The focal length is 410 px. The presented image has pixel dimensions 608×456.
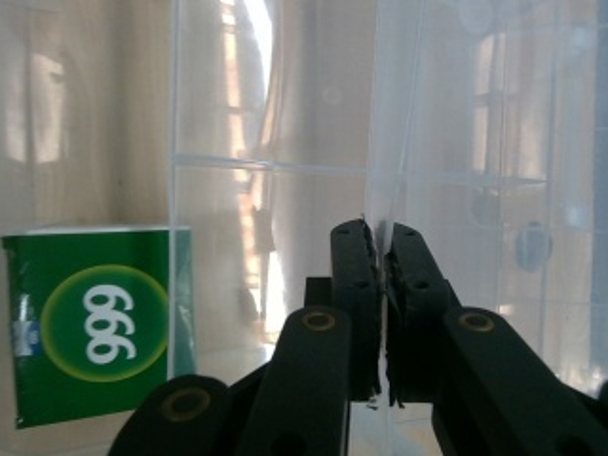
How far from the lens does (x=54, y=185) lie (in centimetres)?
25.1

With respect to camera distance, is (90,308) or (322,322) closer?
(322,322)

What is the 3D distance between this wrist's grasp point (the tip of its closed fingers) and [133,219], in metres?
0.193

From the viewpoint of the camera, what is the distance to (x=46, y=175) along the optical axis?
0.250 metres

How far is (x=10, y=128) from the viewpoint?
0.244 meters

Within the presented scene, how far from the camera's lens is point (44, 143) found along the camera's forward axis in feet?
0.818

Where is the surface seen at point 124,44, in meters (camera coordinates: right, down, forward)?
(-0.109, -0.112, 0.260)

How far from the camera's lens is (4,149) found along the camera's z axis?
0.243 metres

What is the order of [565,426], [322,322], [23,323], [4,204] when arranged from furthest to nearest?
[4,204]
[23,323]
[322,322]
[565,426]

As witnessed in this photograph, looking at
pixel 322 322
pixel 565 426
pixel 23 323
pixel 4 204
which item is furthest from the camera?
pixel 4 204

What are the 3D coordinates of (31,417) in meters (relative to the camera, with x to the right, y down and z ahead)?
(-0.120, 0.084, 0.191)

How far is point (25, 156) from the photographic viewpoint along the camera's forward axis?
24.6cm

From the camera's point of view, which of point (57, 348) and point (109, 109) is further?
point (109, 109)

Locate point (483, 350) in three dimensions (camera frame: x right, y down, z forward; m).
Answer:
(0.029, 0.020, 0.064)

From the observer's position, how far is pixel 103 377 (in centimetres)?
19.5

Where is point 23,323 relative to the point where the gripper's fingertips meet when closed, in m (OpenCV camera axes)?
(-0.138, 0.035, 0.075)

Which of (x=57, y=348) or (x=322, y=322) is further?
(x=57, y=348)

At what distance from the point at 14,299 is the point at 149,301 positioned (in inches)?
2.10

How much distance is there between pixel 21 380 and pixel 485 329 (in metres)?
0.200

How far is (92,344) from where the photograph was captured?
0.634 feet

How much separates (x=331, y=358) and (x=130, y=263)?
0.515 ft

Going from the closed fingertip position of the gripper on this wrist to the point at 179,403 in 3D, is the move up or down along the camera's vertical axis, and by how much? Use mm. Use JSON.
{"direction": "down", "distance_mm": 18}

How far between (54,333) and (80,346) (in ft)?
0.040

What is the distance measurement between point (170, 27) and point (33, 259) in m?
0.161

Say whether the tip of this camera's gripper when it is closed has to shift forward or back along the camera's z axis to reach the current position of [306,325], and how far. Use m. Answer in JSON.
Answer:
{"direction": "back", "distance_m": 0.038}

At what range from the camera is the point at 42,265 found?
188mm

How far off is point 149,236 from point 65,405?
0.273 ft
